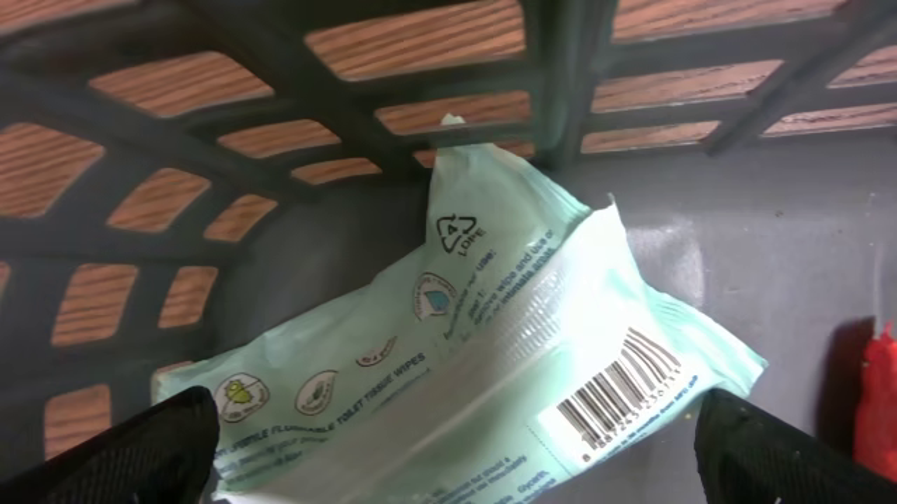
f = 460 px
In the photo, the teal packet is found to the right of the gripper.
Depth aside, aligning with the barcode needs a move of 3.0 centimeters to the right and 0.9 centimeters up.
